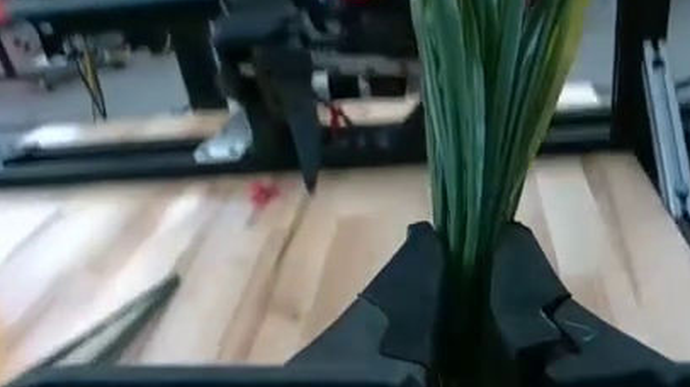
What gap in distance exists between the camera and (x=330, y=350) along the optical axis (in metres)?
0.062

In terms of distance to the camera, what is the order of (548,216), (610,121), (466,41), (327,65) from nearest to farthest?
(466,41) < (327,65) < (548,216) < (610,121)

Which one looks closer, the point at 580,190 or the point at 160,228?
the point at 580,190

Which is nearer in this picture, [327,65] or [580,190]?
[327,65]

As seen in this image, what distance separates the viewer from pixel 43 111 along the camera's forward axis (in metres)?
3.548

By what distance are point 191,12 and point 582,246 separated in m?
0.665

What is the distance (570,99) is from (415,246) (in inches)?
22.68

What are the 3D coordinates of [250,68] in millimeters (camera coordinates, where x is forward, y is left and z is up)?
(314, 53, 71)

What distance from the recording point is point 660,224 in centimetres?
40.7

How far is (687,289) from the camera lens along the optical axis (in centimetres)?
34.8

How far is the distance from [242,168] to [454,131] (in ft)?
1.665

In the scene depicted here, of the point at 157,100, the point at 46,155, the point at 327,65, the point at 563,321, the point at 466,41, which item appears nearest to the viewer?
the point at 563,321

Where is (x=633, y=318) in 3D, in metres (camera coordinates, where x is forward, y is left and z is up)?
(0.338, -0.183, -0.079)

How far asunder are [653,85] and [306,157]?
0.329 meters

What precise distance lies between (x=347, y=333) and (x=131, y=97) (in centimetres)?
358.8

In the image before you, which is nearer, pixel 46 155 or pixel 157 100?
pixel 46 155

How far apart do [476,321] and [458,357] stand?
1.0cm

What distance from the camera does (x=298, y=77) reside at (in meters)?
0.297

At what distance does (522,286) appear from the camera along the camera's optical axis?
3.02 inches

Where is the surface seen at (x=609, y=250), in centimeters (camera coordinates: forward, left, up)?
(39.5, -19.7, -4.3)

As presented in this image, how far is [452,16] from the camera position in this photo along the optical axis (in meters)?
0.096

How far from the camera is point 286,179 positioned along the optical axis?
57.3cm

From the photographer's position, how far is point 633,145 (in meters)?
0.496
